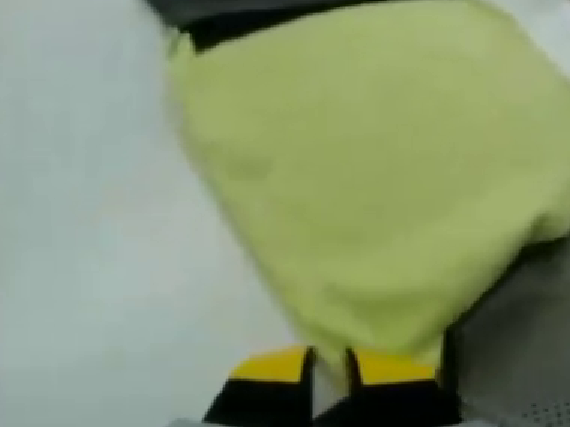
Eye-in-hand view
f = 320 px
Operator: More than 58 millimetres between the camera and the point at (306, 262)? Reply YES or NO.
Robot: YES
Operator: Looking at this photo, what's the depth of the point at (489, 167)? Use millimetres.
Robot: 162 millimetres
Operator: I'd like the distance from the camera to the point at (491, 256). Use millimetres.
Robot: 135 millimetres
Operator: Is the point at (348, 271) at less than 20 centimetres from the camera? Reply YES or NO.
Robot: YES
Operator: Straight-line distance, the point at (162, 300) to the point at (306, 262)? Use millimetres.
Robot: 65 millimetres
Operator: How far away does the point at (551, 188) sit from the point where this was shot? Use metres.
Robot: 0.157 metres
